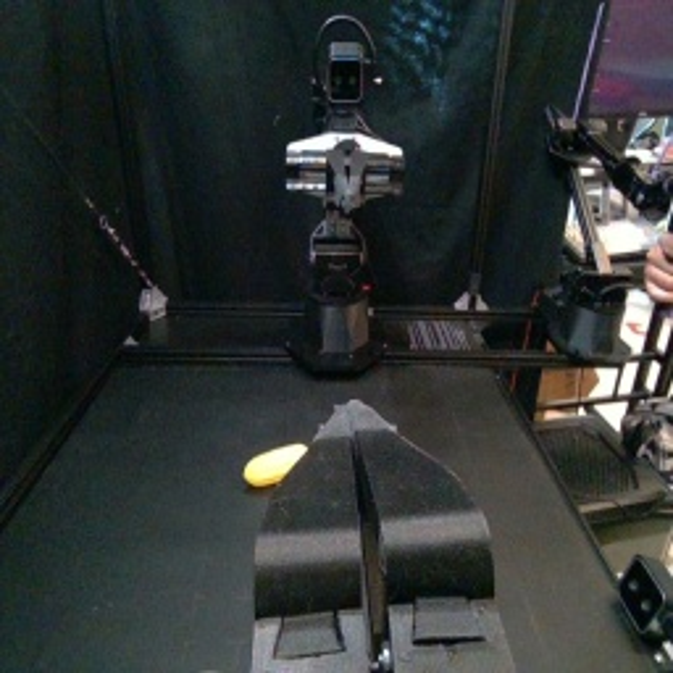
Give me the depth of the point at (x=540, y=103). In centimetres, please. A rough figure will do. 92 centimetres
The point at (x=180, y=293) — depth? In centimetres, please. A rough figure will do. 105 centimetres
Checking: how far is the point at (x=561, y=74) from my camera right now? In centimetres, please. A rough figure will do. 91 centimetres
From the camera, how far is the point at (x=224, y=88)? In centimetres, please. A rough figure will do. 91 centimetres
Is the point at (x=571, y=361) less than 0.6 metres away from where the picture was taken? No
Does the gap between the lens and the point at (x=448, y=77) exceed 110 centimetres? No
